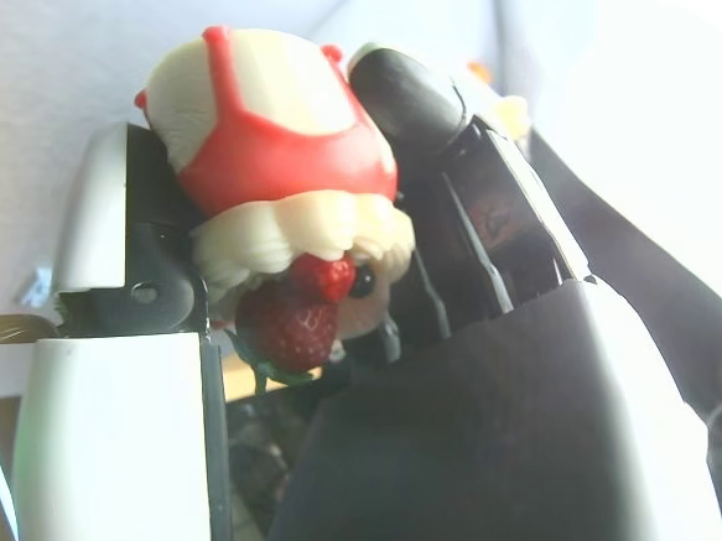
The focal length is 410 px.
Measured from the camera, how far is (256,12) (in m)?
0.271

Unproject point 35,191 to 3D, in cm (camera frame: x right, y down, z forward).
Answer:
(-20.8, -5.1, 27.8)

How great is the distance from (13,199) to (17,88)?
0.079 metres

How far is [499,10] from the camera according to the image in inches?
15.84

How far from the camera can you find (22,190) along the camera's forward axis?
0.894 ft

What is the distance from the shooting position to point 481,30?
0.410 metres

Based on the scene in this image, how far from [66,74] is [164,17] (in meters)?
0.062

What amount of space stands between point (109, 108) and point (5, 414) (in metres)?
0.589

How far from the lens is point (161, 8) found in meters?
0.239

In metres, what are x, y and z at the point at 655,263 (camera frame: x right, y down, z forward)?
(0.374, -0.010, 0.489)

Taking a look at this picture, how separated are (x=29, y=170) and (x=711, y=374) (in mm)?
664

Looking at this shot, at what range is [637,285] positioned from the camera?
498mm

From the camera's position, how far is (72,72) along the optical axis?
23.8 cm

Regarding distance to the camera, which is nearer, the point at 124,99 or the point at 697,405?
the point at 124,99

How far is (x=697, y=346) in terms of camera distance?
0.454 meters

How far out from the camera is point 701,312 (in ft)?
1.503

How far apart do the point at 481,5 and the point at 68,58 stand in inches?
13.38

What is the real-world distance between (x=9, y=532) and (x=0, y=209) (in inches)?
19.00

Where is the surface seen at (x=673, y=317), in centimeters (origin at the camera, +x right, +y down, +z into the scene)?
(38.6, 5.8, 47.3)
